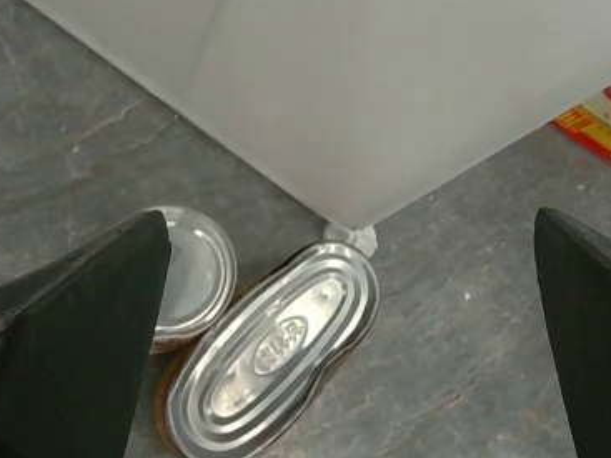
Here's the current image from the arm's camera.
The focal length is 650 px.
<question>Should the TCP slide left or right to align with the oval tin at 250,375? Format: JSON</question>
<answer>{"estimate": "left"}</answer>
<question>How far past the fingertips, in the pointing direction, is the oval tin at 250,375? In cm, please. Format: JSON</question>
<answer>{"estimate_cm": 4}</answer>
